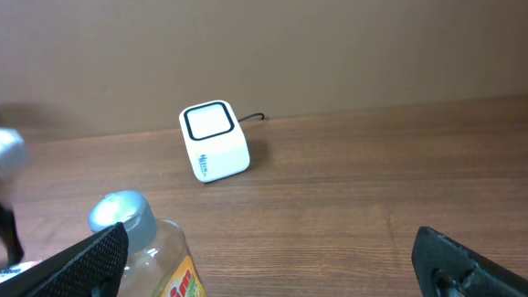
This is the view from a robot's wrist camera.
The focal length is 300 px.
Q: Would a stick that only spans the distance from the camera to the silver cap seen at 123,206 be long enough to touch the white scanner from the camera?
A: no
Q: Sweeping a ruler's edge bottom-to-top across the picture, which object does it meet first, the silver cap seen at 123,206 or the bottle seen at 160,274?
A: the bottle
Q: If you convert top-origin pixel y to y-up coordinates using y' = height - y, which has the larger y', the bottle seen at 160,274 or the white scanner?
A: the white scanner
Q: In pixel coordinates where y counts downward from the top row, which of the white scanner or the silver cap seen at 123,206 has the smaller y value?
A: the white scanner
Q: Leaving out the nearer of the bottle seen at 160,274 and the white scanner to the camera, is the white scanner the one left?
A: yes
